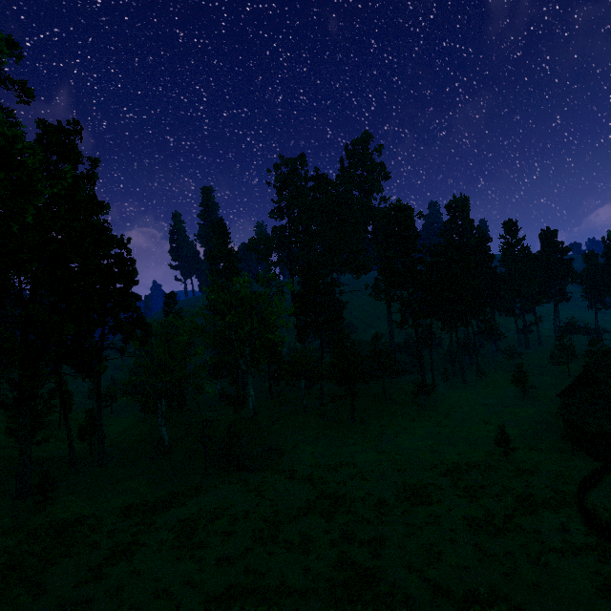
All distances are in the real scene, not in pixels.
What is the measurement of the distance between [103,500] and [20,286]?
49.6 metres

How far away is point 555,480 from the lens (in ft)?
89.9

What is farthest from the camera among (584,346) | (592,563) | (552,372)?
(584,346)

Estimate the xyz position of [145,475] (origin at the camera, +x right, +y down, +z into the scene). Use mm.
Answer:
(-18566, 19785, 35469)

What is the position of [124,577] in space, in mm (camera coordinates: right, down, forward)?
(-11862, 17809, 20031)

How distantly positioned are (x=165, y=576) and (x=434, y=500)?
2140cm

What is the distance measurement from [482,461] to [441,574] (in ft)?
58.1

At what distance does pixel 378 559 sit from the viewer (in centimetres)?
1989

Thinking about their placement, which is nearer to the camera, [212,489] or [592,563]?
[592,563]

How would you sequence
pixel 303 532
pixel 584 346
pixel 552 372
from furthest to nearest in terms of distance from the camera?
pixel 584 346
pixel 552 372
pixel 303 532

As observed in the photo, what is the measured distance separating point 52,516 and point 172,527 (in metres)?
12.8

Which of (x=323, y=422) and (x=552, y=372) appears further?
(x=552, y=372)

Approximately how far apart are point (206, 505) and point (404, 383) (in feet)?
146

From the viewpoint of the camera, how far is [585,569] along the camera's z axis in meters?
16.6

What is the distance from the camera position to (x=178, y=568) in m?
20.3

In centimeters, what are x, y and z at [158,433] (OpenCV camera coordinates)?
(-2269, 1975, 4700)

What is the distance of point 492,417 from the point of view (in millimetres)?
44125

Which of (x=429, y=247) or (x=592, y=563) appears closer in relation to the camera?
(x=592, y=563)

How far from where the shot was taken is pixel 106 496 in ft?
105

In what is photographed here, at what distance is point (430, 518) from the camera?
79.2 ft

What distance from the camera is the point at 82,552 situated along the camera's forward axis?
23031mm

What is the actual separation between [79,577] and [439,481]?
1169 inches

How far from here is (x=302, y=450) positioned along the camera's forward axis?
39.3m
